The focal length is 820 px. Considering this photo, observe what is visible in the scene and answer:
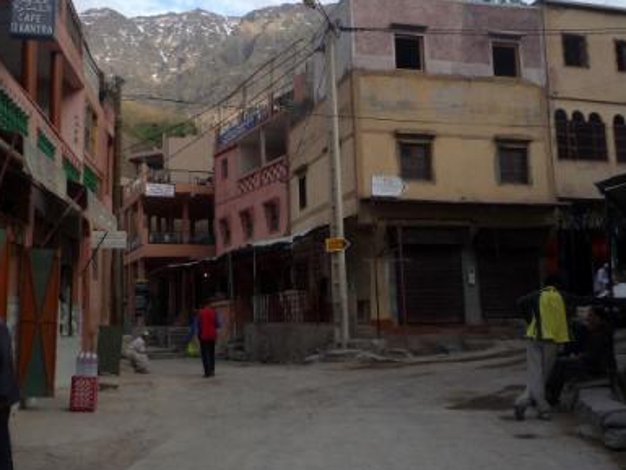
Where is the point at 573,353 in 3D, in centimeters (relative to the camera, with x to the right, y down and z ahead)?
(403, 184, 1325)

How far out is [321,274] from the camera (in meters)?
25.9

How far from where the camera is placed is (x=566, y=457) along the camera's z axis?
26.9 feet

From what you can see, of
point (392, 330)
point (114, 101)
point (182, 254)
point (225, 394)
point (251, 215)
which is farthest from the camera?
point (182, 254)

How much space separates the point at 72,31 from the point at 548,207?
15.8m

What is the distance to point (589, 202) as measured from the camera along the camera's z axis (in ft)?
87.8

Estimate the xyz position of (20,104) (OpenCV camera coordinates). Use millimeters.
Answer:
(-4521, -2010, 12398)

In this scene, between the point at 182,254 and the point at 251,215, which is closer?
the point at 251,215

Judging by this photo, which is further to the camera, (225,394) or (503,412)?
(225,394)

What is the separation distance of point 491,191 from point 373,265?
456 centimetres

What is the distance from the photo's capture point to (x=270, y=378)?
18.2 m

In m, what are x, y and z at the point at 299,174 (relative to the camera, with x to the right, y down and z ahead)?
(-0.49, -2.23, 30.48)

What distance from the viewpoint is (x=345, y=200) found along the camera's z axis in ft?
83.7

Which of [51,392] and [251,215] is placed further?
[251,215]

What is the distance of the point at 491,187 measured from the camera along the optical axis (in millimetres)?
25992

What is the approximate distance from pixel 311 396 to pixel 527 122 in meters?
15.6

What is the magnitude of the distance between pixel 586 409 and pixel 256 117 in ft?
84.9

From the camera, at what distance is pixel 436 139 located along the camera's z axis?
1012 inches

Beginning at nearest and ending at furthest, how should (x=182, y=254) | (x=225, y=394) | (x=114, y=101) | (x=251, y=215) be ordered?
(x=225, y=394), (x=114, y=101), (x=251, y=215), (x=182, y=254)

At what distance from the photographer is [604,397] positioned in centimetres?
1044

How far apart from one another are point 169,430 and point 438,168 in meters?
16.5

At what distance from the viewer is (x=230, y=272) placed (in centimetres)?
2968

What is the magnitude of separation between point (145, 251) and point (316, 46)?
19.0m
